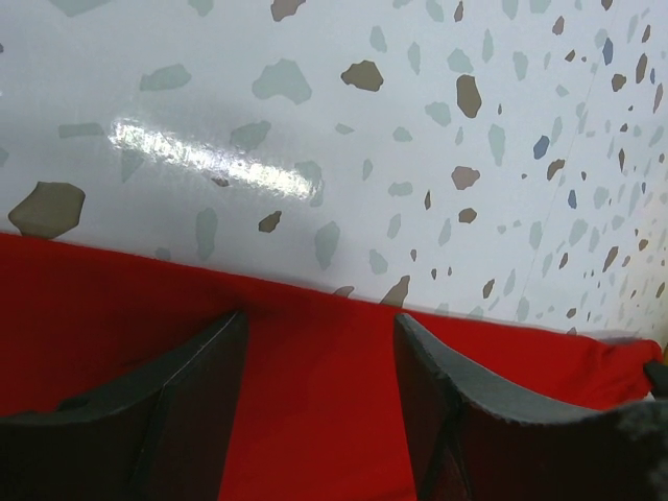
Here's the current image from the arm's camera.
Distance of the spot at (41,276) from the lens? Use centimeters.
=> The depth is 11.2 cm.
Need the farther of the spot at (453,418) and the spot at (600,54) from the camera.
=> The spot at (600,54) is further.
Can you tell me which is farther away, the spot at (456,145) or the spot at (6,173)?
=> Looks like the spot at (456,145).
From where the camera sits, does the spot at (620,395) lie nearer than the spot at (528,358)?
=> Nope.
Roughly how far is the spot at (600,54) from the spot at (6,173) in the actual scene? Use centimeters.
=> I get 29.9 cm.
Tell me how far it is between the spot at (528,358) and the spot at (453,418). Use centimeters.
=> Straight line: 23.0 cm.
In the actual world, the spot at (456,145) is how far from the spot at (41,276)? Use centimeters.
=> My estimate is 17.2 cm.
